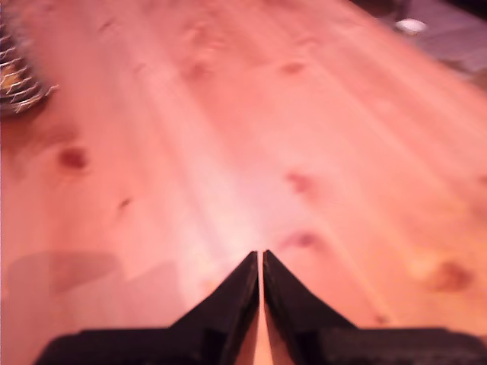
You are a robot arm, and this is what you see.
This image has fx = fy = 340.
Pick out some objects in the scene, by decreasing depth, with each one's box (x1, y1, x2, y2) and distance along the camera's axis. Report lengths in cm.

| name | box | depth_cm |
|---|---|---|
| white round object | [396, 18, 427, 36] | 201.4 |
| metal wire basket | [0, 7, 54, 116] | 40.3 |

